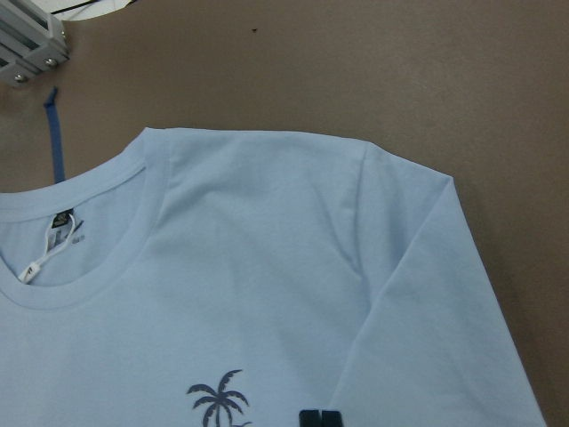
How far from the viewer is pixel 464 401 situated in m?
0.202

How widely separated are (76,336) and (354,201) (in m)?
0.216

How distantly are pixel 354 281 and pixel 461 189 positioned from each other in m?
0.082

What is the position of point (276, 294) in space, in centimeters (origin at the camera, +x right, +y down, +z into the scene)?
(-0.6, 5.1, 25.5)

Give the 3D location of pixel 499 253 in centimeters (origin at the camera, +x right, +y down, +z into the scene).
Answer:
(11.6, 2.2, 22.4)

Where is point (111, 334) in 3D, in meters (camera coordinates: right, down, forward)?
(-0.120, 0.085, 0.283)

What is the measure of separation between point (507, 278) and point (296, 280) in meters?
0.117

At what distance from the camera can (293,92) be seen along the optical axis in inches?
11.14

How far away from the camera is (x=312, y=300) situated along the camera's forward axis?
0.809 feet

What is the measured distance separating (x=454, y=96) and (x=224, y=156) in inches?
6.04

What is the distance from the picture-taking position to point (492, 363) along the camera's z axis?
0.202 m

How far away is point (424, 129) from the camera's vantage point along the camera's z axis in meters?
0.251

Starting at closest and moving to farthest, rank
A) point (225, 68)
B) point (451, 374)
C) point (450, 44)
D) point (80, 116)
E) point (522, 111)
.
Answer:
1. point (451, 374)
2. point (522, 111)
3. point (450, 44)
4. point (225, 68)
5. point (80, 116)

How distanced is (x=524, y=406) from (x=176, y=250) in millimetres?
218

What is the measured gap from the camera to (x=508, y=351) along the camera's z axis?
20.1 cm

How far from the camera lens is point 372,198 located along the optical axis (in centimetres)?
25.0

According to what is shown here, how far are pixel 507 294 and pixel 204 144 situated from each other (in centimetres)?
21.2

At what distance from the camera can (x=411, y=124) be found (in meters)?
0.254

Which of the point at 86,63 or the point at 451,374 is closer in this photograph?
the point at 451,374

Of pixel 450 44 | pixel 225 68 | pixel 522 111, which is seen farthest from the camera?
pixel 225 68

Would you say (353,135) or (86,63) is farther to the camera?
(86,63)

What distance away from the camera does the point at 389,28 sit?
0.272m

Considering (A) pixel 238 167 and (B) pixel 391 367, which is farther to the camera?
(A) pixel 238 167
